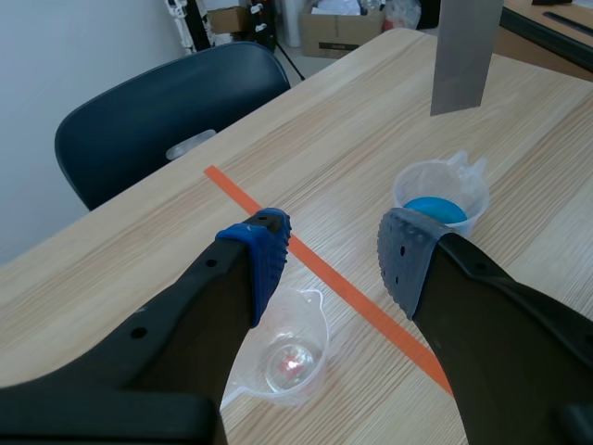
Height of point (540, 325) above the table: 29.6cm.
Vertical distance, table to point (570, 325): 29.6cm.
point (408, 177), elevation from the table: 7.7cm.
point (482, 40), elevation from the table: 22.1cm.
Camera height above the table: 37.4cm.
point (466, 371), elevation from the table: 26.2cm.
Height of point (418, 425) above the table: 0.0cm.
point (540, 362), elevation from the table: 29.1cm.
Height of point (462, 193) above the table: 5.8cm.
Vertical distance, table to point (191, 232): 0.0cm.
